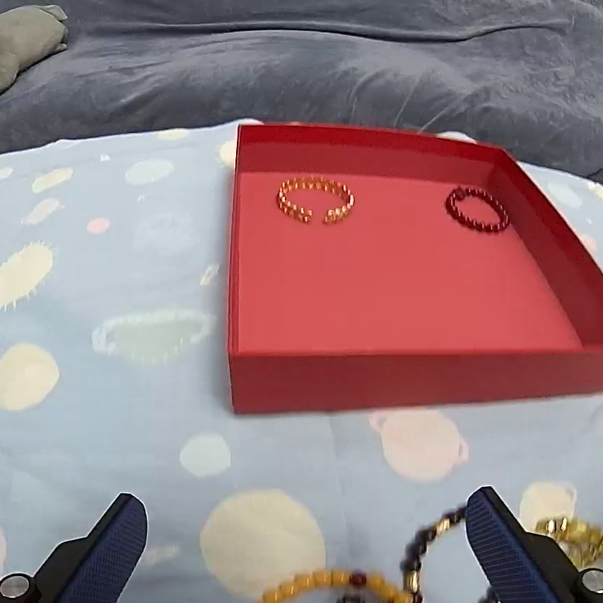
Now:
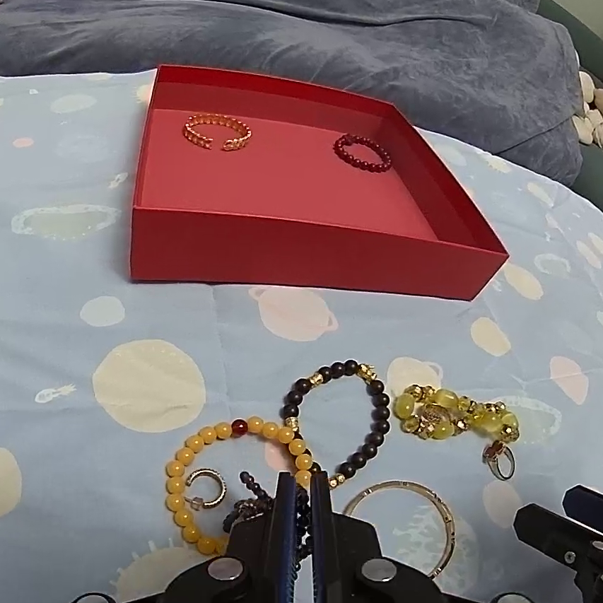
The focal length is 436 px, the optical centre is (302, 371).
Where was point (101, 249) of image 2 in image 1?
[197, 372]
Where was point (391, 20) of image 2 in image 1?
[470, 33]
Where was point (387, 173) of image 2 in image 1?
[506, 233]
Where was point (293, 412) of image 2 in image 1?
[416, 566]
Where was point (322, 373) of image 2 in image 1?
[448, 518]
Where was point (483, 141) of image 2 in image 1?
[583, 160]
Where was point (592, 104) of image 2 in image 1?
out of view
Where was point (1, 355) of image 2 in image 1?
[95, 508]
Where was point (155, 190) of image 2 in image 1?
[252, 287]
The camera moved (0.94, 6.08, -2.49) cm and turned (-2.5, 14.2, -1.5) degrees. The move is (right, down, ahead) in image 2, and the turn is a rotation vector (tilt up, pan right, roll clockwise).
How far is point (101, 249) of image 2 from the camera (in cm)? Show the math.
Same point in image 1: (197, 372)
Lens distortion: too large to triangulate
Depth ≈ 23.1 cm
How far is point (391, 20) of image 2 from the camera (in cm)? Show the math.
Same point in image 1: (470, 33)
Lens distortion: too large to triangulate
Depth ≈ 95.3 cm
